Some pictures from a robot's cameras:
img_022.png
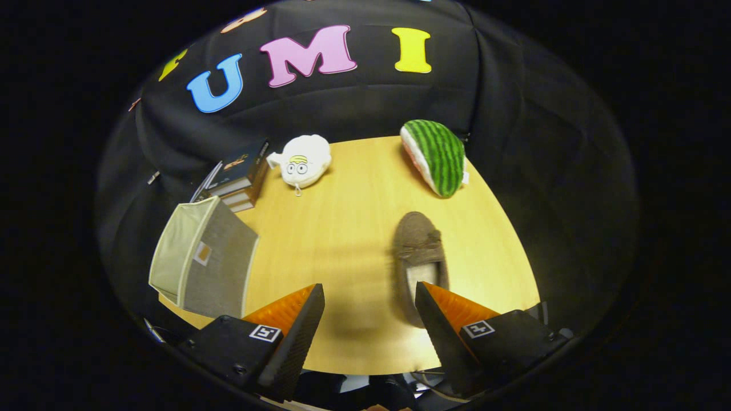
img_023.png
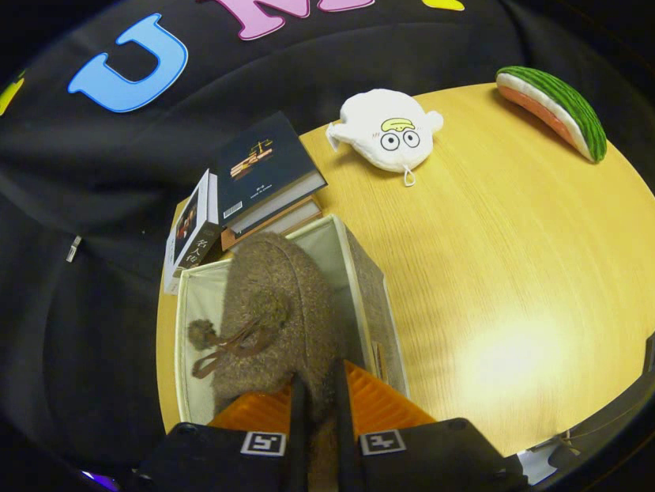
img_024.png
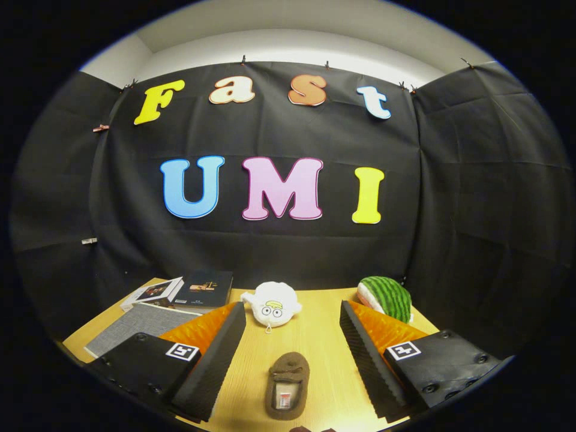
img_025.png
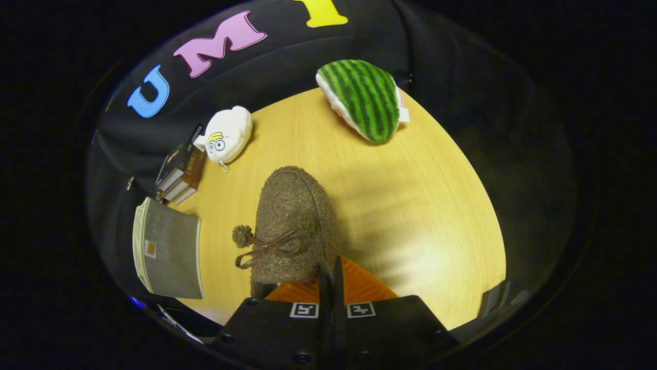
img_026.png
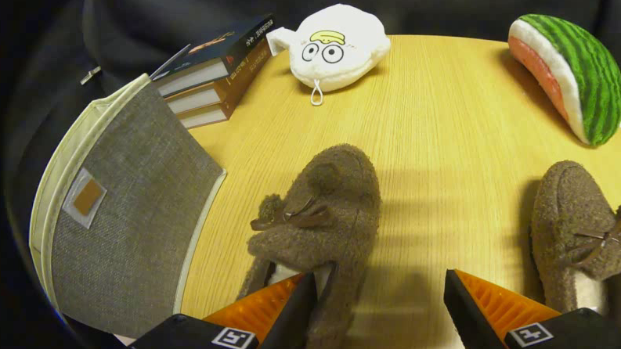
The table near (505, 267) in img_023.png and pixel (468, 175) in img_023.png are nineteen centimetres apart.
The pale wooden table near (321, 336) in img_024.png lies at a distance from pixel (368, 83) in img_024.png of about one hundred fifty centimetres.
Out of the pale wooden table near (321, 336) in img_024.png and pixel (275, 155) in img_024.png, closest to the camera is the pale wooden table near (321, 336) in img_024.png.
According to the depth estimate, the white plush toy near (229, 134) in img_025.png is thirty-six centimetres from the camera.
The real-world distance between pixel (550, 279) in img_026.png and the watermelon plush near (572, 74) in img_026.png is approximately twenty-nine centimetres.
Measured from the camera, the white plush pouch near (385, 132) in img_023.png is thirty-six centimetres away.
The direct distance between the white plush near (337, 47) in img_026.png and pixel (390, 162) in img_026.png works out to twenty-one centimetres.
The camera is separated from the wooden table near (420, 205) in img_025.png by twenty-three centimetres.
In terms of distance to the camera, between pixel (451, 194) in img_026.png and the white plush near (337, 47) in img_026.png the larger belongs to the white plush near (337, 47) in img_026.png.
